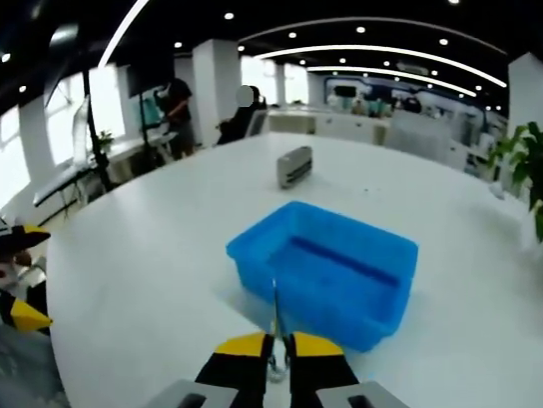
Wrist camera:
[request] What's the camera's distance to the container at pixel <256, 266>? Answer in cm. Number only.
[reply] 19
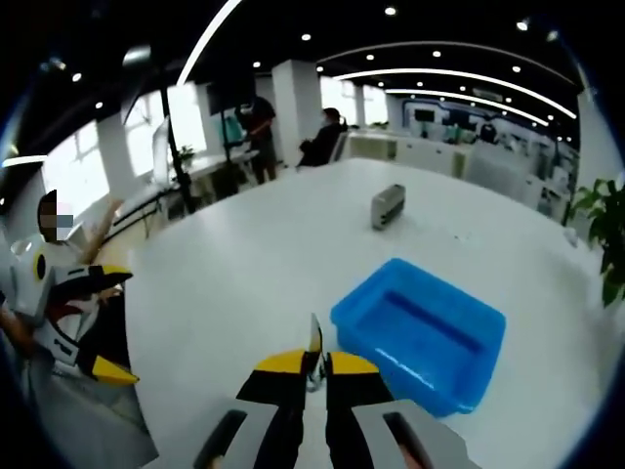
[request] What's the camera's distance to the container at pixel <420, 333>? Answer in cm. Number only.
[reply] 21
